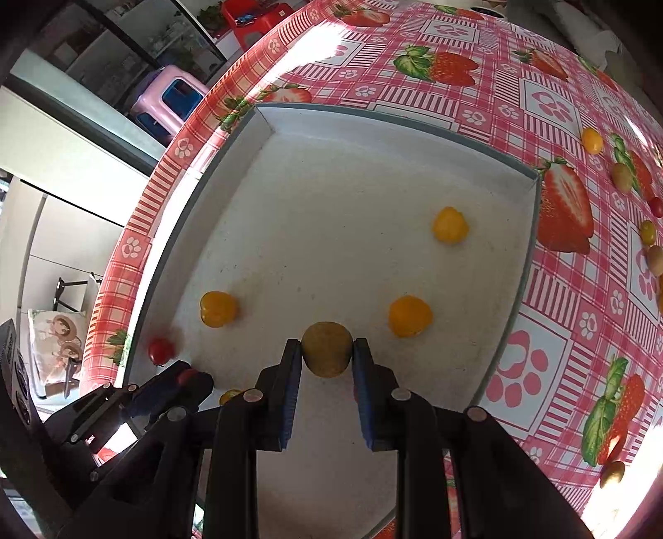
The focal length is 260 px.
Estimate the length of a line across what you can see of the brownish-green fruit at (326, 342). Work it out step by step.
Actual size ≈ 2.8 cm
Endpoints: (326, 321), (326, 378)
Apparent size = 378 - 321 = 57 px
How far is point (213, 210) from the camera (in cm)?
18.0
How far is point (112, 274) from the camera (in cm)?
15.3
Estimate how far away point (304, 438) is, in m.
0.13
